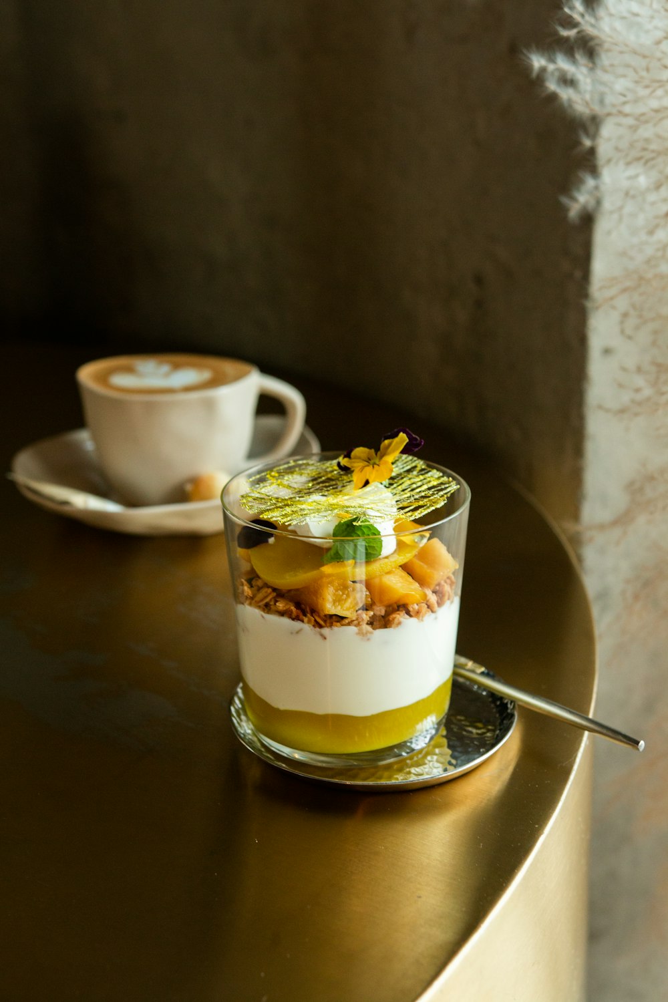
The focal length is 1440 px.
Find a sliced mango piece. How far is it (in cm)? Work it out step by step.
Position in the image: (310, 565)
Opposite edges: (252, 565), (417, 551)
Apparent span = sqrt((417 - 252)^2 + (565 - 551)^2) = 166 px
Real span ≈ 5.4 cm
Depth = focal length * real span / apparent span = 1440 * 5.4 / 166 = 46.8 cm
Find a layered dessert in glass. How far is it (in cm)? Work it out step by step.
Position in the image: (349, 600)
Opposite edges: (339, 763), (355, 450)
Apparent span = sqrt((355 - 339)^2 + (763 - 450)^2) = 313 px
Real span ≈ 10.5 cm
Depth = focal length * real span / apparent span = 1440 * 10.5 / 313 = 48.3 cm
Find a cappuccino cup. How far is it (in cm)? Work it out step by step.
Position in the image: (178, 419)
Opposite edges: (88, 427), (304, 411)
Apparent span = sqrt((304 - 88)^2 + (427 - 411)^2) = 217 px
Real span ≈ 10.8 cm
Depth = focal length * real span / apparent span = 1440 * 10.8 / 217 = 71.7 cm
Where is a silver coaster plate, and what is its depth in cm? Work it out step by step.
Position in the image: (415, 769)
Opposite edges: (250, 751), (512, 731)
Apparent span = sqrt((512 - 250)^2 + (751 - 731)^2) = 263 px
Real span ≈ 9.1 cm
Depth = focal length * real span / apparent span = 1440 * 9.1 / 263 = 49.8 cm
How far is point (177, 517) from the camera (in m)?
0.677
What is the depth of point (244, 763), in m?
0.505
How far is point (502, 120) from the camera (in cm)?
71.4
